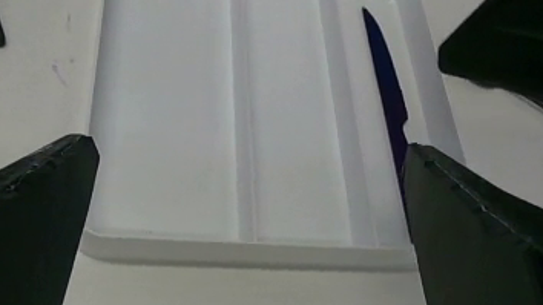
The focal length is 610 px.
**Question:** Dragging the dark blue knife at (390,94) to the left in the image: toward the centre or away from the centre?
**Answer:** Toward the centre.

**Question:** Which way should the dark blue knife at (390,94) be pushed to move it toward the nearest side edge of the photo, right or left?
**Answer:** Right.

